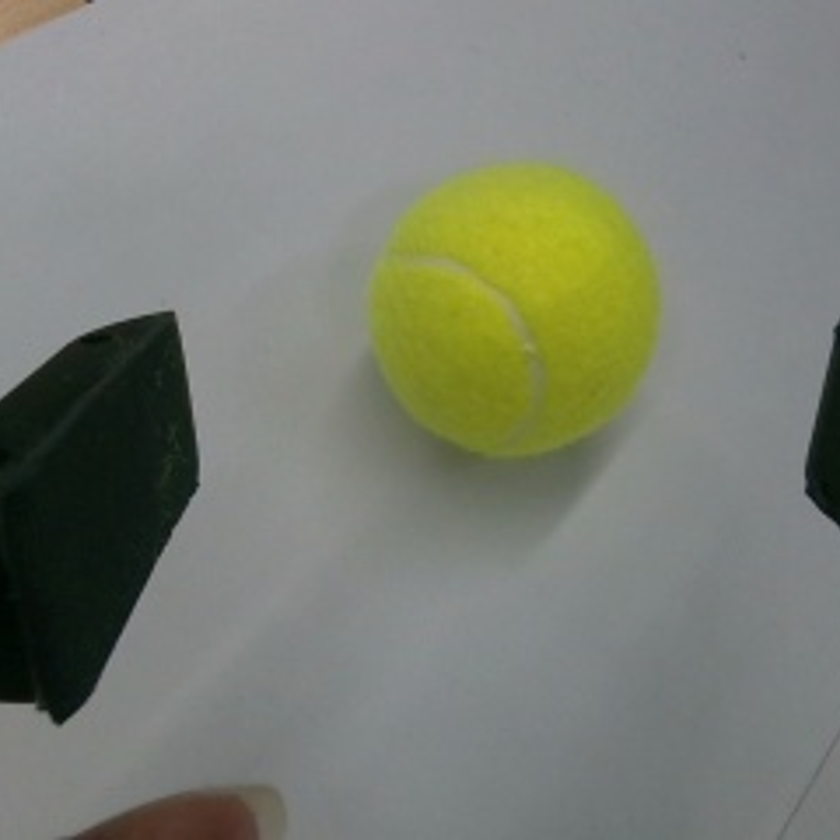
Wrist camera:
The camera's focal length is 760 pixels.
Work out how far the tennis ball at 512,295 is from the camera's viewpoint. 14.8 centimeters
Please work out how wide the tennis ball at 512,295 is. 6.2 centimeters
